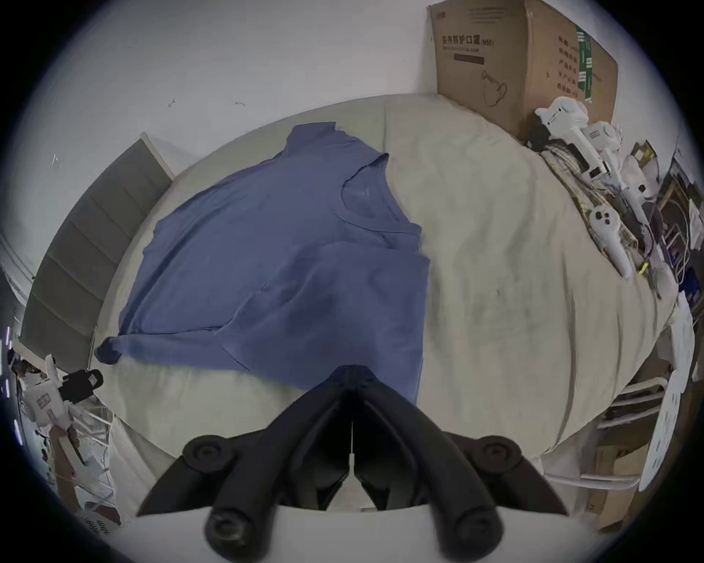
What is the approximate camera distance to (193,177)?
0.624 meters

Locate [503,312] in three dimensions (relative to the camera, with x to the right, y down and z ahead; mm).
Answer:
(153, 30, 173)

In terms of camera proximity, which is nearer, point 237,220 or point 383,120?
point 237,220

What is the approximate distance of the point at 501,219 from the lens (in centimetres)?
22.9

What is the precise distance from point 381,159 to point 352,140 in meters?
0.118

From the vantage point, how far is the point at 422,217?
0.251 m

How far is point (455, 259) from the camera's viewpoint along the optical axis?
0.213 meters

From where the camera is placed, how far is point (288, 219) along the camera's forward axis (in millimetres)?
289

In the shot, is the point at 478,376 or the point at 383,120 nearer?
the point at 478,376

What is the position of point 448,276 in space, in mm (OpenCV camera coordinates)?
(101, -6, 204)

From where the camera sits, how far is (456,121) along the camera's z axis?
422 mm

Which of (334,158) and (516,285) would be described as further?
(334,158)

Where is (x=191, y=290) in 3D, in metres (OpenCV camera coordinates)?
(-0.237, 0.012, 0.250)

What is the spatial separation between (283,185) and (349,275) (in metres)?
0.250

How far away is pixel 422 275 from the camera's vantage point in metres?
0.203

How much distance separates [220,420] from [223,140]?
47.17 inches

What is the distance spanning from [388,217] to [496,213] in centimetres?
15.6

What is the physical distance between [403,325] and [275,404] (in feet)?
0.470

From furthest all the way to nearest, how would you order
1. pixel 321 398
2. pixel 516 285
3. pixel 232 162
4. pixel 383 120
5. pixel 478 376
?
pixel 232 162 > pixel 383 120 > pixel 516 285 > pixel 478 376 > pixel 321 398

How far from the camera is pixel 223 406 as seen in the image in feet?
0.582

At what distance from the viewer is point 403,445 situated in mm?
53

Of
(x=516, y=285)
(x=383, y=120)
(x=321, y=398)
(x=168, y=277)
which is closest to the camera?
(x=321, y=398)

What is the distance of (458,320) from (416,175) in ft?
0.803
